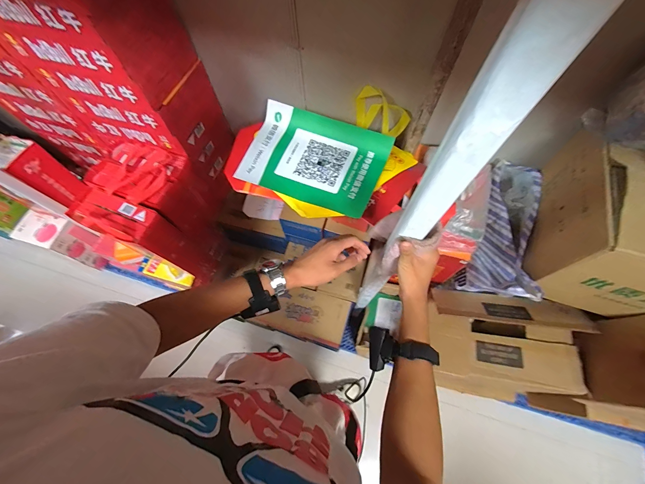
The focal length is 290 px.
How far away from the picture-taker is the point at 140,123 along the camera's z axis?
35.87 inches

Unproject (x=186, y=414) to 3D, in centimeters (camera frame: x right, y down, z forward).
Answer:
(-11.7, 14.8, 24.7)

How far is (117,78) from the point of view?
0.742 metres

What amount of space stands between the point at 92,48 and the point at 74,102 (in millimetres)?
306

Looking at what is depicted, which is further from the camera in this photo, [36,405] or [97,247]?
[97,247]

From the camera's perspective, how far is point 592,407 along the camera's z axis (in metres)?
0.851

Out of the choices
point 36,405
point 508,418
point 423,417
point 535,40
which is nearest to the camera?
point 535,40

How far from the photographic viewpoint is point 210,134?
1115 mm

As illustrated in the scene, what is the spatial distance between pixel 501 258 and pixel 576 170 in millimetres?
322

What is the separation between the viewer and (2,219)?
1312 mm

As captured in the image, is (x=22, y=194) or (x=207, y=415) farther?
(x=22, y=194)

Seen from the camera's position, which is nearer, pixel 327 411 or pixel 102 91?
pixel 327 411

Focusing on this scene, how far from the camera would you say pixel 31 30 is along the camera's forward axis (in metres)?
0.665

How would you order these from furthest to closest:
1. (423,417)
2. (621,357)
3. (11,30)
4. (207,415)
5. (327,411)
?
(621,357) > (11,30) > (327,411) > (423,417) > (207,415)

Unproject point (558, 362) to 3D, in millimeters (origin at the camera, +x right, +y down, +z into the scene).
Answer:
(733, 372, 893)

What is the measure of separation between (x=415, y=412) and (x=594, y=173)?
2.309ft

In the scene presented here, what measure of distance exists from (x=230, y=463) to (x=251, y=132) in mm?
912

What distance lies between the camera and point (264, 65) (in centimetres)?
100.4

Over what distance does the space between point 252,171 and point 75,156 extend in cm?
126.3

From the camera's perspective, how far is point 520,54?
0.179 metres

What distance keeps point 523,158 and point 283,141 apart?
76.8 centimetres

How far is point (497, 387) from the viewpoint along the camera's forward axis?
1.156m

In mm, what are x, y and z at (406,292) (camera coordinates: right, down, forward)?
(143, 86, 492)
